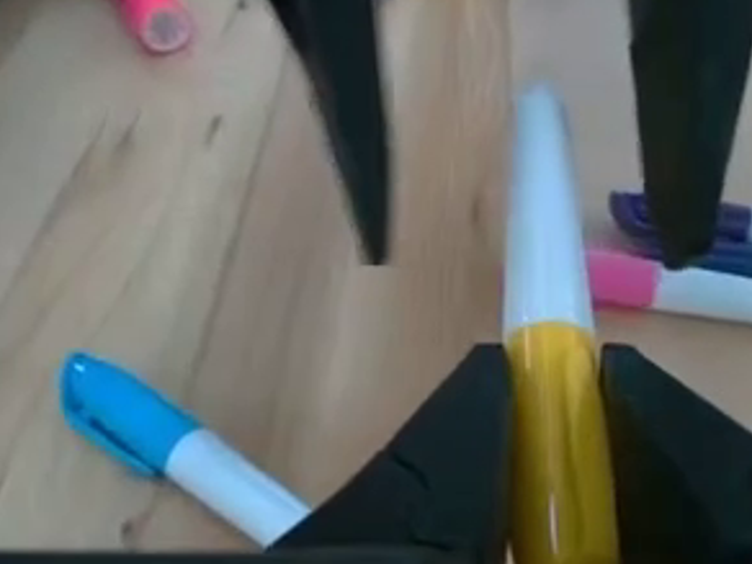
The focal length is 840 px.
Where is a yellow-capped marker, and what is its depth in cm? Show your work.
Location: (552, 377)
Edges: (511, 375), (599, 370)
Size in pixels = √((599 - 511)² + (375 - 370)²) = 88 px
True size ≈ 1.1 cm
Distance from the camera = focal length · true size / size in pixels = 840 · 1.1 / 88 = 10.5 cm
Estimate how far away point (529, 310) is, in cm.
11.0
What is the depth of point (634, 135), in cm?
26.8
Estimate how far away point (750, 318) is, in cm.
21.2
